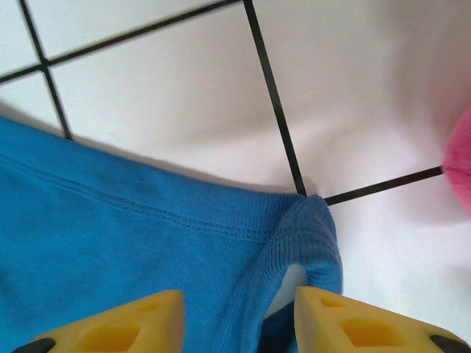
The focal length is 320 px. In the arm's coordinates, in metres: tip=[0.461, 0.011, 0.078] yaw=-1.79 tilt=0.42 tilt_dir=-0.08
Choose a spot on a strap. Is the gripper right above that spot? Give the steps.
Strap: at (312, 233)
Spot straight below the gripper: (245, 253)
Error right in the picture ≈ 0.029 m
Error up in the picture ≈ 0.014 m
Picture right, in the arm's axes = (cos(yaw), sin(yaw)) = (cos(-1.79), sin(-1.79)) = (-0.217, -0.976)
Picture up, in the arm's axes = (-sin(yaw), cos(yaw)) = (0.976, -0.217)
Move = error right × picture right + error up × picture up = 0.029 × (-0.217, -0.976) + 0.014 × (0.976, -0.217) = (0.007, -0.031) m
New position = tip + move = (0.461, 0.011) + (0.007, -0.031) = (0.468, -0.020) m
Length of the move = √(0.007² + (-0.031)²) = 0.032 m
Lined up (within 0.02 m)? 0.032 ≥ 0.02, so no
